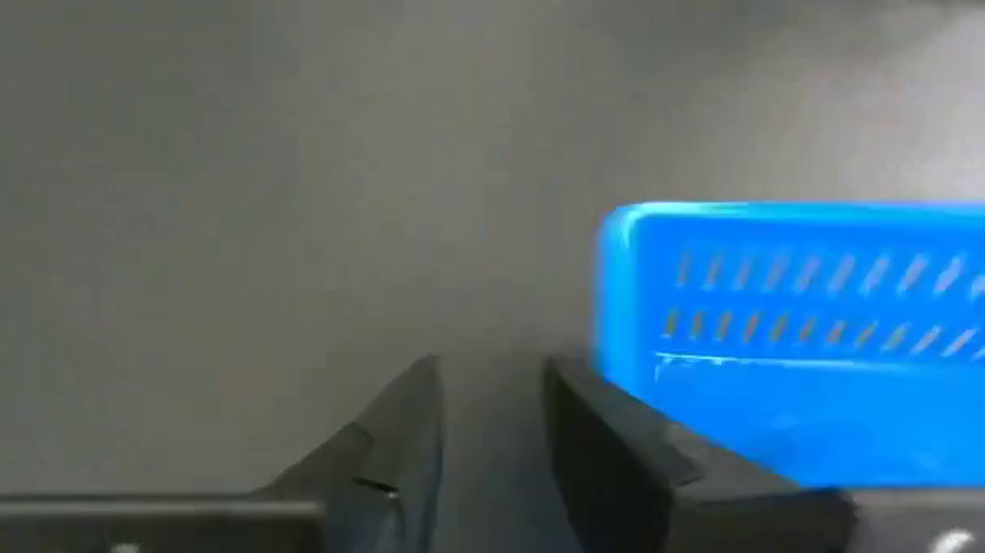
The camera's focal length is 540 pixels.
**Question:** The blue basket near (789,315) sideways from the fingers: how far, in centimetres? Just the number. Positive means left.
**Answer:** -7.1

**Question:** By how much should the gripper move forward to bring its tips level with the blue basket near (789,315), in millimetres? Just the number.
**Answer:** 25

